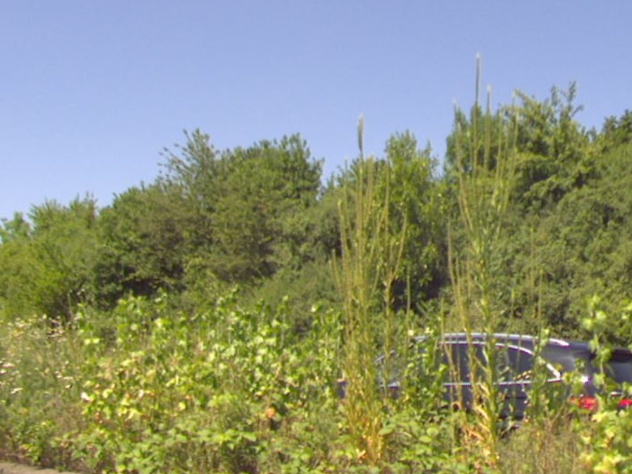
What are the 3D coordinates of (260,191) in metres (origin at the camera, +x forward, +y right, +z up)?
(44.36, -2.62, 2.08)

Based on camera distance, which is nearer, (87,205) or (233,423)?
(233,423)

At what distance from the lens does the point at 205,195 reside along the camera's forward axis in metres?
45.6

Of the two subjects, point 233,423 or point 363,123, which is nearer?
point 363,123

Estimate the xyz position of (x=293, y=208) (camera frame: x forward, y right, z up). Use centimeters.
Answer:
(4281, -99, 124)

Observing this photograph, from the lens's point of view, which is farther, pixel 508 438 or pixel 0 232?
pixel 0 232

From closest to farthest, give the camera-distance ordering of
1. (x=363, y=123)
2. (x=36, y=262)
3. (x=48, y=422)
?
(x=363, y=123), (x=48, y=422), (x=36, y=262)

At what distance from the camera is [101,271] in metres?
46.8

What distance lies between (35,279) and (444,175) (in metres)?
26.3

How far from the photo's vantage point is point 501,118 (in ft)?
11.8

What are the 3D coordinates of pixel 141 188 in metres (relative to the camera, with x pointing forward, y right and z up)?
(46.84, -8.68, 2.29)

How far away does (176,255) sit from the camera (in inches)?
1839

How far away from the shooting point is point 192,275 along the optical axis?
41375mm

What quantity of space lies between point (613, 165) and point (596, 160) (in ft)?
6.87

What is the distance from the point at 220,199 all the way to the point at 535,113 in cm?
4231

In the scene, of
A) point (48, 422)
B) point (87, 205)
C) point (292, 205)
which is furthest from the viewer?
point (87, 205)

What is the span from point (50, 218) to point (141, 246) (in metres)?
23.0

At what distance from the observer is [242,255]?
1725 inches

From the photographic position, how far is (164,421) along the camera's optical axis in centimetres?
437

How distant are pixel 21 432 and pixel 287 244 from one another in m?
39.4

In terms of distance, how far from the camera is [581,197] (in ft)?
97.3

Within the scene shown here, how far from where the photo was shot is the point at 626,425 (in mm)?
3374

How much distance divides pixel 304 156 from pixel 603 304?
4354 cm
